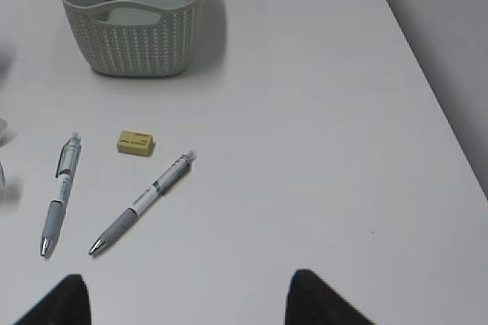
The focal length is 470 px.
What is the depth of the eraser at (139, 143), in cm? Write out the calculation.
Actual size ≈ 3.5 cm
Opposite edges: (118, 140), (153, 146)
Apparent size = √((153 - 118)² + (146 - 140)²) = 36 px
Distance from the camera = focal length × actual size / apparent size = 470 × 3.5 / 36 = 45.7 cm
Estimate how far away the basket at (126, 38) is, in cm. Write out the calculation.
Actual size ≈ 13.0 cm
Opposite edges: (75, 38), (196, 38)
Apparent size = 196 - 75 = 121 px
Distance from the camera = focal length × actual size / apparent size = 470 × 13.0 / 121 = 50.5 cm
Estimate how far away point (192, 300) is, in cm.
36.6
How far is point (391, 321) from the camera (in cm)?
35.5
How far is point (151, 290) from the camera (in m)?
0.373
